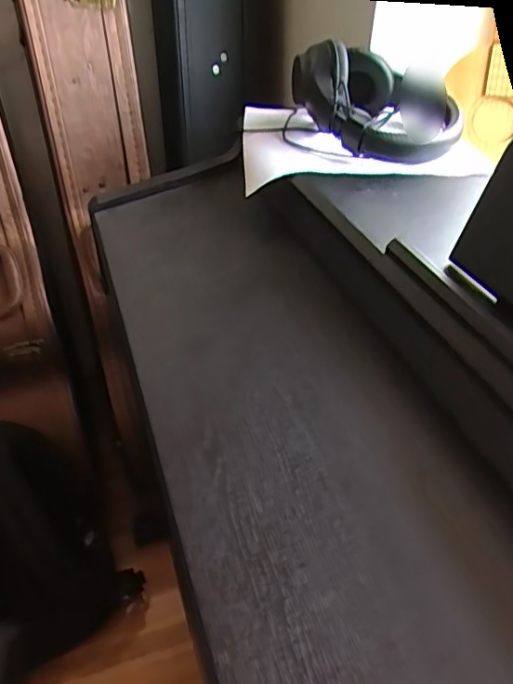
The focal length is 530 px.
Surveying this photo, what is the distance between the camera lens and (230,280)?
52.9 cm

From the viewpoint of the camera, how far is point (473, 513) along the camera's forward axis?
315mm

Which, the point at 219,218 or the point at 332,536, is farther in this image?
the point at 219,218

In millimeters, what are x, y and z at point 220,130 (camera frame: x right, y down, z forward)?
(-73, -432, 1090)

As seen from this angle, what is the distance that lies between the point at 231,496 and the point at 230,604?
0.07 meters

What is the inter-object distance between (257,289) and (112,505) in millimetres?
797

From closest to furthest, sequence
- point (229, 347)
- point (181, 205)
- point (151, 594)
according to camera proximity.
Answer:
point (229, 347), point (181, 205), point (151, 594)

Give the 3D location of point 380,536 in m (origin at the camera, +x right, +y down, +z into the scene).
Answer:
(0.073, 0.114, 0.313)

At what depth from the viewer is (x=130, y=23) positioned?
3.206 feet

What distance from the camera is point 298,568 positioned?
0.30m

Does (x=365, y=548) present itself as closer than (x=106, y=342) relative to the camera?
Yes

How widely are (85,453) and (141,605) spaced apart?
31.4 cm

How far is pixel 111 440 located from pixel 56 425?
4.31 inches

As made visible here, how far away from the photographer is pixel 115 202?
67.7cm

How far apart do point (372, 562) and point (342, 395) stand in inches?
5.05

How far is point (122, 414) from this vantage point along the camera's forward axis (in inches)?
39.45

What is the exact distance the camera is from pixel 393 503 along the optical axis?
32.7 cm

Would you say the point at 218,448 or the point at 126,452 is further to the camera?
the point at 126,452

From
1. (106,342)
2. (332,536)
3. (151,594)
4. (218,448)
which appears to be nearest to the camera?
(332,536)

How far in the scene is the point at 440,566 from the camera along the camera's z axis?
296mm

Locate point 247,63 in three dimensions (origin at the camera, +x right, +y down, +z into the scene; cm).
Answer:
(-1.7, -53.3, 102.1)

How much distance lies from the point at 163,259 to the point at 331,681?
1.426ft

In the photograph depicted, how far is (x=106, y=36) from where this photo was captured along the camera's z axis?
0.94m
